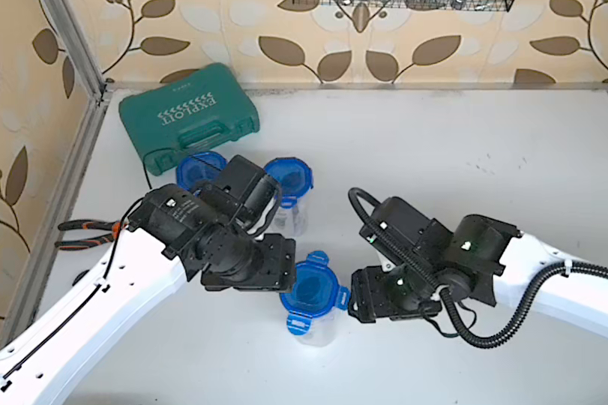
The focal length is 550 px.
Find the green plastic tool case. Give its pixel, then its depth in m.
(207, 109), 1.132 m
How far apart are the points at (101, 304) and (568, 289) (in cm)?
40.9
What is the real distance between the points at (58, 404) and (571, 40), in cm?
112.8
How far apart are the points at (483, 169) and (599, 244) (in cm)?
24.5
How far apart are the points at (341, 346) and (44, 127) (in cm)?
70.8
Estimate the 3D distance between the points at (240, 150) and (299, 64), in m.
0.245
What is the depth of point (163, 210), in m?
0.519
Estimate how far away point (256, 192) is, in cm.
60.0
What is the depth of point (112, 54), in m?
1.221
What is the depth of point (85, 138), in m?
1.216
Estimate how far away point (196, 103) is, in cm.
114.2
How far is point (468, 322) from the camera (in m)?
0.642
